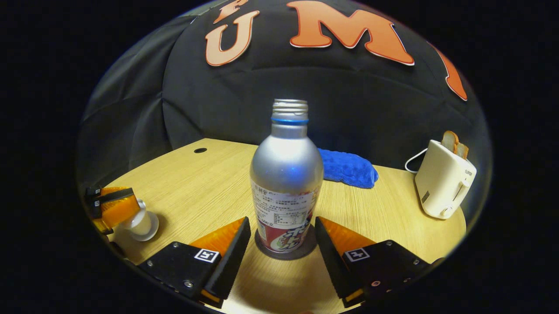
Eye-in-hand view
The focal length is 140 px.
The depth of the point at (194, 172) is 30 centimetres.
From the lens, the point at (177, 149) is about 44 centimetres away.
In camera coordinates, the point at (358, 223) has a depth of 17 centimetres.
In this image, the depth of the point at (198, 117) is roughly 48 centimetres.
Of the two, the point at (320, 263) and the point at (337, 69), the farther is the point at (337, 69).
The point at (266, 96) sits 35 centimetres from the camera.
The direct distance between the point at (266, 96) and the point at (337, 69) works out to 21 centimetres.
